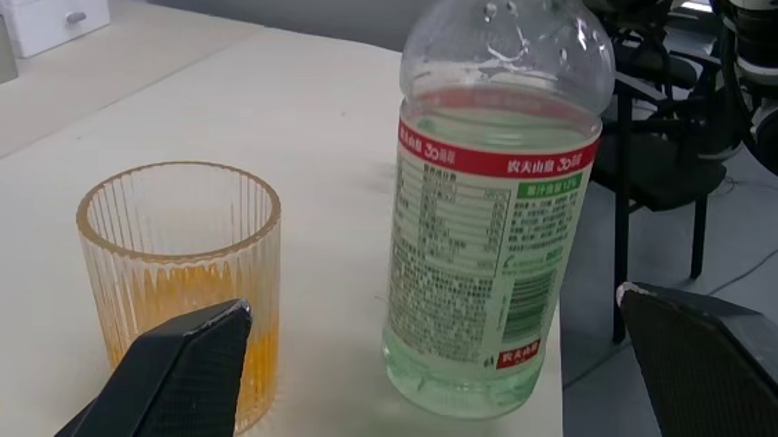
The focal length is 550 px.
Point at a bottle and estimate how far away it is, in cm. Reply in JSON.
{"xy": [506, 67], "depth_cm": 15.0}
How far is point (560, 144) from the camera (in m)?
0.16
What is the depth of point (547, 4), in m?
0.15
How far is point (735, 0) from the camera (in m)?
0.29
